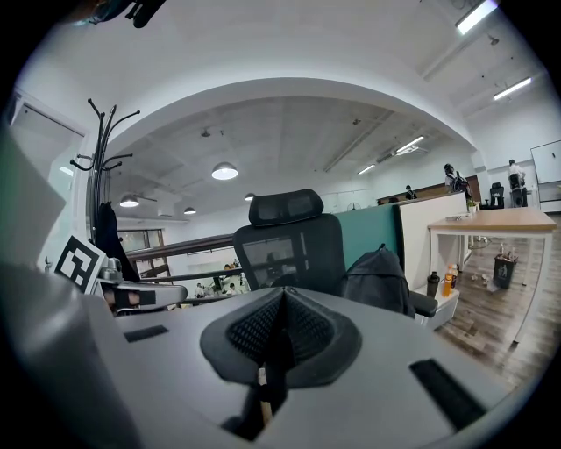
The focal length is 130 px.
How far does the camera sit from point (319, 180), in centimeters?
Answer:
549.9 cm.
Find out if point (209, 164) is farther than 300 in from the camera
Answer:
No.
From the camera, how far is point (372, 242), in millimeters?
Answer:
747 mm.
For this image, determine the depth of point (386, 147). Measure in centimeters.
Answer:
378.6 cm.
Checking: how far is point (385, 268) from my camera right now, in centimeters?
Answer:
29.5 cm.
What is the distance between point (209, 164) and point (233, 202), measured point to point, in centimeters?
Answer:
191.3 cm.
